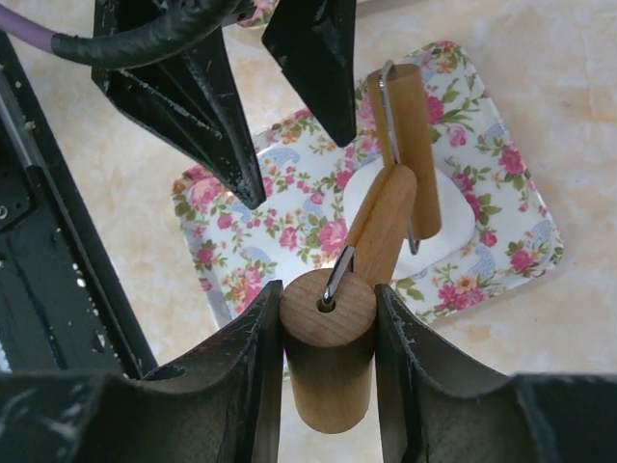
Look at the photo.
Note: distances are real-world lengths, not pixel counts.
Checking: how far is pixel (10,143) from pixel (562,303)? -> 0.576 m
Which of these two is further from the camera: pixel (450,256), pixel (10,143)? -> pixel (10,143)
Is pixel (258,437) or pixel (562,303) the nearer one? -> pixel (258,437)
